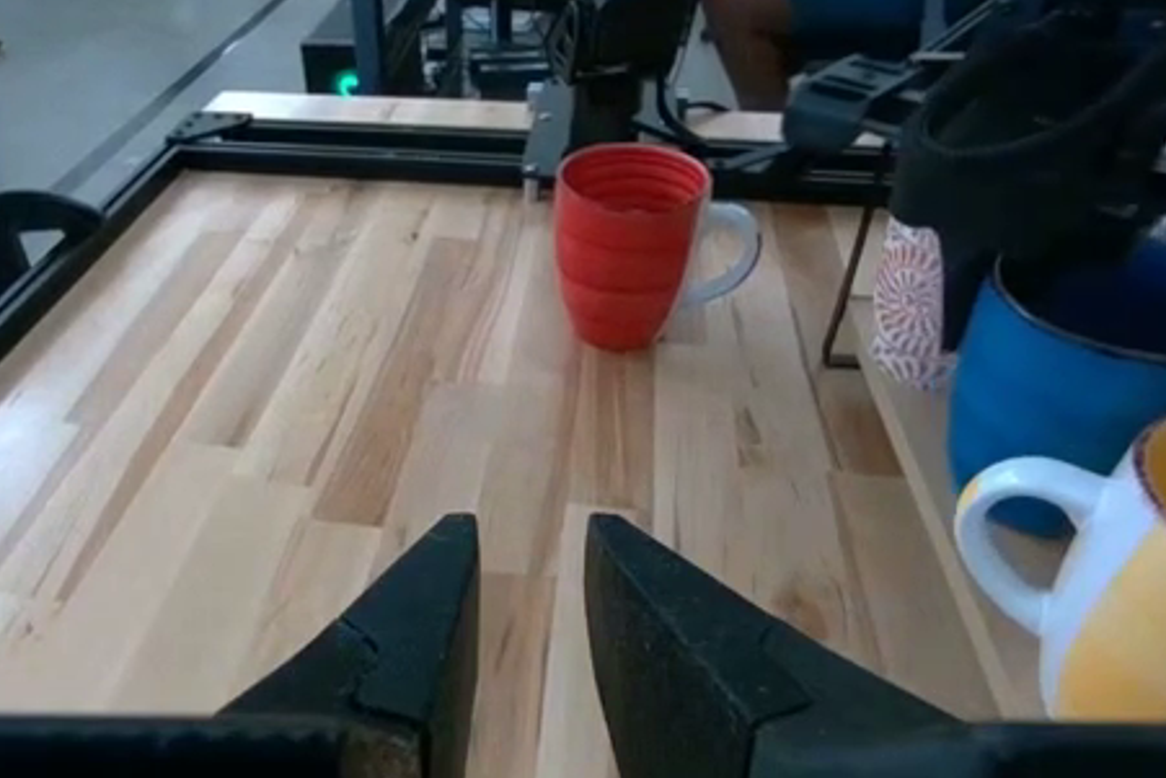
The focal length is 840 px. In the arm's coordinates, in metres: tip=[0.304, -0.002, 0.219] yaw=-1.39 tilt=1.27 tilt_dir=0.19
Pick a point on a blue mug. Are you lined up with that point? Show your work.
Blue mug: at (1107, 360)
Going straight down, the gripper lands: below the picture
Offset right in the picture ≈ 0.200 m
Offset up in the picture ≈ 0.155 m
Picture right, in the arm's axes = (cos(yaw), sin(yaw)) = (cos(-1.39), sin(-1.39)) = (0.180, -0.984)
Picture up, in the arm's axes = (-sin(yaw), cos(yaw)) = (0.984, 0.180)
Move = offset right × picture right + offset up × picture up = 0.200 × (0.180, -0.984) + 0.155 × (0.984, 0.180) = (0.189, -0.169) m
Target = tip + move = (0.304, -0.002) + (0.189, -0.169) = (0.493, -0.171) m
Length of the move = √(0.189² + (-0.169)²) = 0.254 m
Lined up (within 0.02 m)? 0.254 ≥ 0.02, so no
